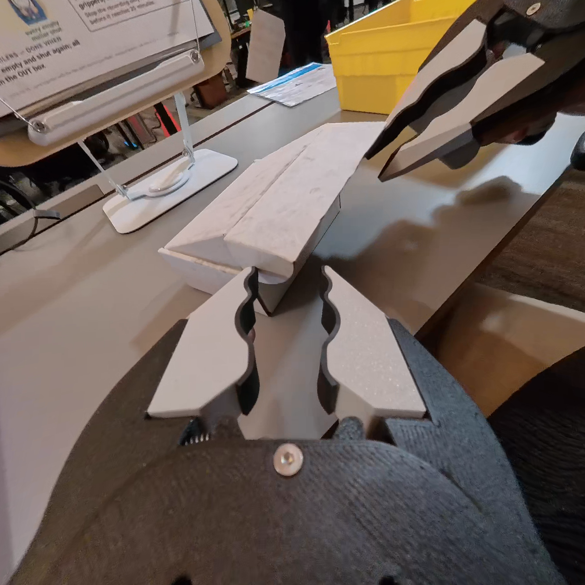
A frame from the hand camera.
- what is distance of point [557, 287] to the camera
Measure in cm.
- About 88.6 cm.
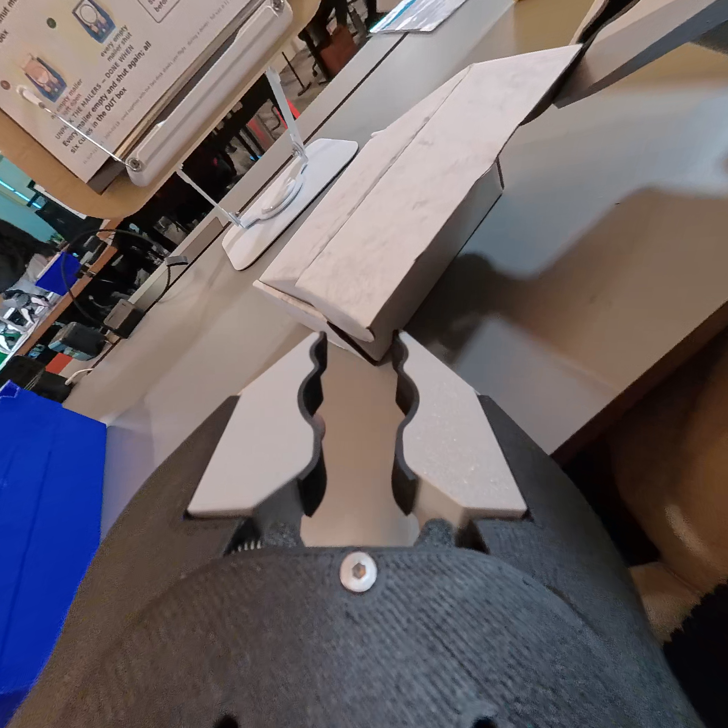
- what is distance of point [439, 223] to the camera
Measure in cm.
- About 12.2 cm.
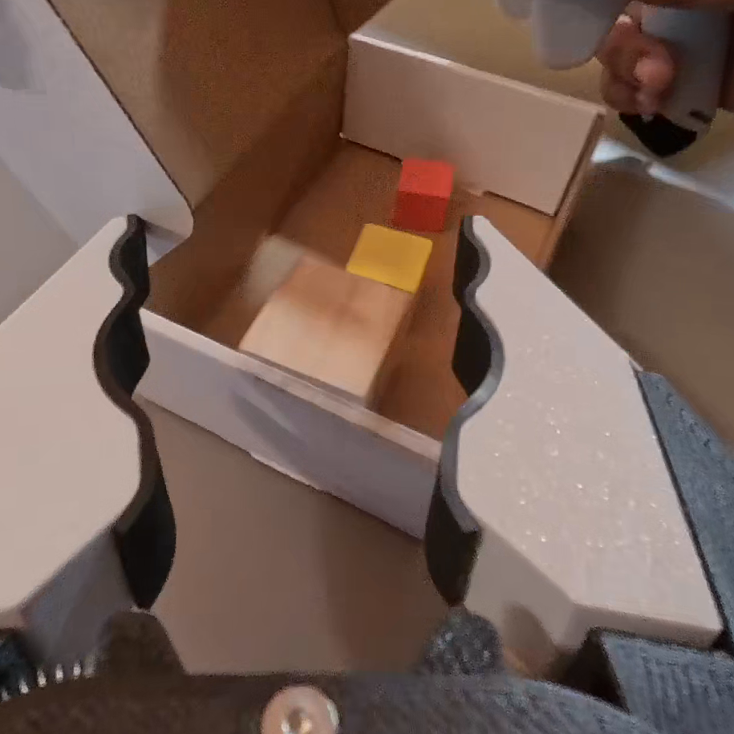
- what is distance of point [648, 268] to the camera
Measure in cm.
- About 26.3 cm.
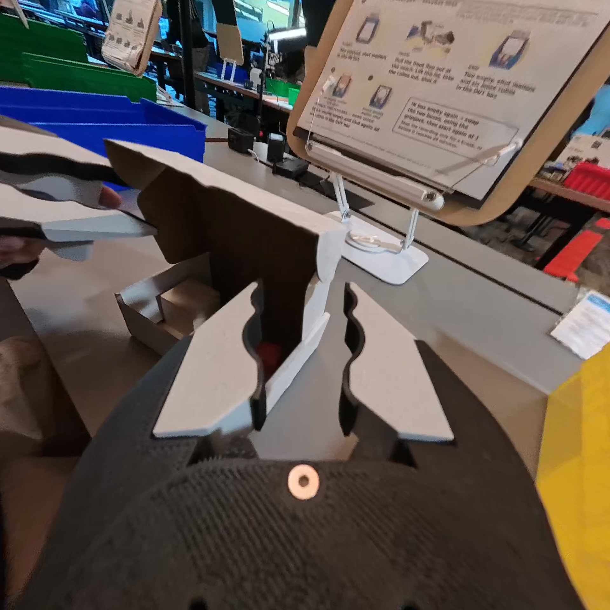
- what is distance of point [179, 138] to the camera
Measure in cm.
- About 47.6 cm.
